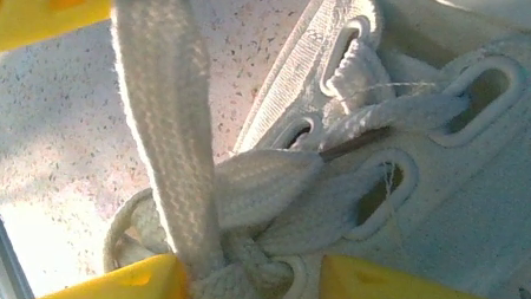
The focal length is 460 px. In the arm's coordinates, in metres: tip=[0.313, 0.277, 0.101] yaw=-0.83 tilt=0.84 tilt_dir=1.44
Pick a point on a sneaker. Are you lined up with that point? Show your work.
Sneaker: at (433, 122)
Spot straight below the gripper: (251, 278)
Offset right in the picture ≈ 0.030 m
Offset up in the picture ≈ 0.032 m
Picture right, in the arm's axes = (cos(yaw), sin(yaw)) = (cos(-0.83), sin(-0.83)) = (0.675, -0.738)
Picture up, in the arm's axes = (-sin(yaw), cos(yaw)) = (0.738, 0.675)
Move = offset right × picture right + offset up × picture up = 0.030 × (0.675, -0.738) + 0.032 × (0.738, 0.675) = (0.044, -0.001) m
Target = tip + move = (0.313, 0.277) + (0.044, -0.001) = (0.357, 0.276) m
Distance to move = √(0.044² + (-0.001)²) = 0.044 m
Lined up (within 0.02 m)? 0.044 ≥ 0.02, so no
